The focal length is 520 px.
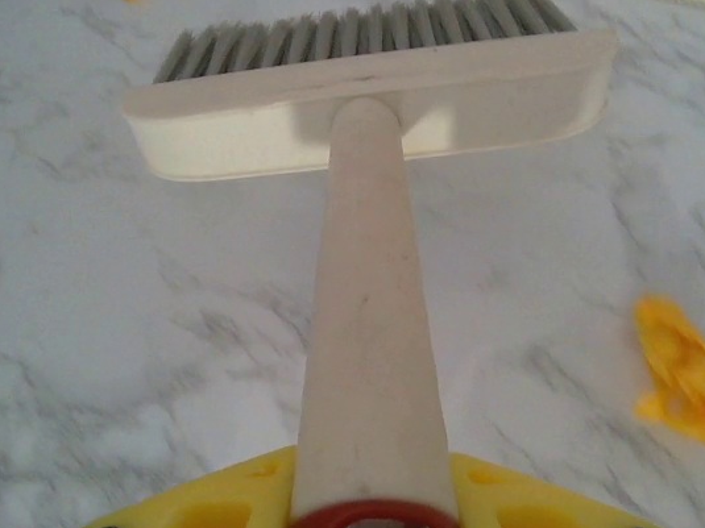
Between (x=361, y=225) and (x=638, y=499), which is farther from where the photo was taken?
(x=638, y=499)

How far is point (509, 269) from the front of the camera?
23.6 cm

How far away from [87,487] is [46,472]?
0.075 feet

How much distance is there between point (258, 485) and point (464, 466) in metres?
0.03

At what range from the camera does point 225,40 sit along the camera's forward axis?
0.647ft

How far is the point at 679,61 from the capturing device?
0.27 m

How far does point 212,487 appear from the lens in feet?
0.25

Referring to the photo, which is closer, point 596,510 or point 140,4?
point 596,510

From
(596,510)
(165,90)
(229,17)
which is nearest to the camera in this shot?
(596,510)

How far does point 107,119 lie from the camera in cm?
33.4

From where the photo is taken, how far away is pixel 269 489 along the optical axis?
7.5cm

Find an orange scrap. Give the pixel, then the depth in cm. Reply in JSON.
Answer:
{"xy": [684, 374], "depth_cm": 17.9}

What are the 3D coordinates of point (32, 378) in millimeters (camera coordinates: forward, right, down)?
(255, -155, 56)

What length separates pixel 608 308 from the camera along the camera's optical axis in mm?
218

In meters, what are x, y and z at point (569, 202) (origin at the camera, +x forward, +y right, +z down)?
(0.246, 0.105, -0.030)

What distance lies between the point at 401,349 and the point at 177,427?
17.6cm

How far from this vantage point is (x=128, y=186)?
304 mm

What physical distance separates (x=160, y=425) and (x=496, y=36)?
0.21 metres
